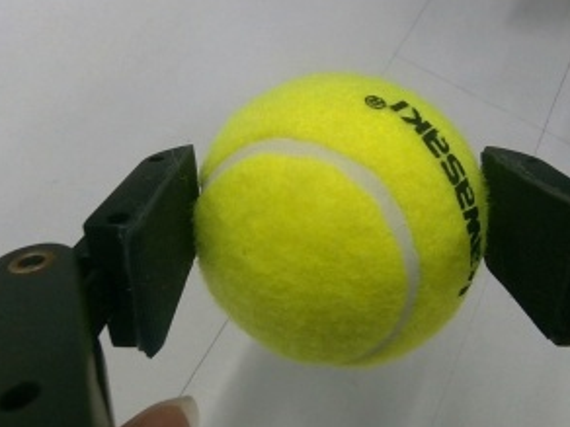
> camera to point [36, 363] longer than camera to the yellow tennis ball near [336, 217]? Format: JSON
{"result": false}
